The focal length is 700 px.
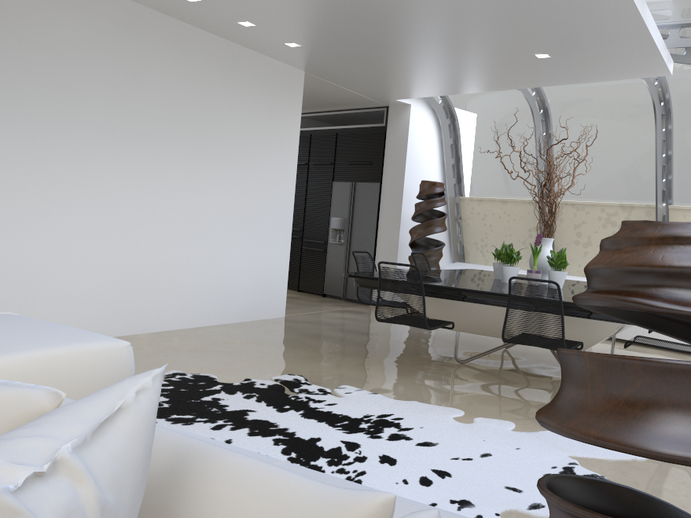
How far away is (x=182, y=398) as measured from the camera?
429cm

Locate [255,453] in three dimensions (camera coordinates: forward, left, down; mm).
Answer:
(1435, 184, 401)

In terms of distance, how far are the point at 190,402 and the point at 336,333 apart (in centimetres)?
329

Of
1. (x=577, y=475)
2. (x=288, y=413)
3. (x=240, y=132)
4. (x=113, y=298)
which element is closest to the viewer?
(x=577, y=475)

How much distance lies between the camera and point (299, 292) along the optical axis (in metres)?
11.2

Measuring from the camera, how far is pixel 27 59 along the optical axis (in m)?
5.20

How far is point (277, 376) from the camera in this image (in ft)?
16.8

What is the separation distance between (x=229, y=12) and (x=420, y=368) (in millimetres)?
3475

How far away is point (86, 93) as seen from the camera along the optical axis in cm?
566

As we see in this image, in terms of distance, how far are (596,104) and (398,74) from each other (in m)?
2.64

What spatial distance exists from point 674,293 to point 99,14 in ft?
17.9

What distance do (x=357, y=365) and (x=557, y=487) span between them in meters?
4.06

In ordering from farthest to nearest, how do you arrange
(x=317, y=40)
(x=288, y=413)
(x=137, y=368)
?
(x=317, y=40)
(x=137, y=368)
(x=288, y=413)

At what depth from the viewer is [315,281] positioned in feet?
36.2

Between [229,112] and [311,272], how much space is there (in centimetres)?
436

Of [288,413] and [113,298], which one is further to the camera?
[113,298]

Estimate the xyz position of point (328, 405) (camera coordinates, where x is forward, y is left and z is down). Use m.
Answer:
(4.42, 0.11, 0.93)

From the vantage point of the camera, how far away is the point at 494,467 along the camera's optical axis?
11.5ft

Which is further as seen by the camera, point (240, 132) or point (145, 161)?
point (240, 132)

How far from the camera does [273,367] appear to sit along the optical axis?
5.45m

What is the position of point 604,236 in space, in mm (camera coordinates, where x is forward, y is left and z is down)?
(9014, -3362, -295)

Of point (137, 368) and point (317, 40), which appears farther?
point (317, 40)

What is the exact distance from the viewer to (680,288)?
141 cm
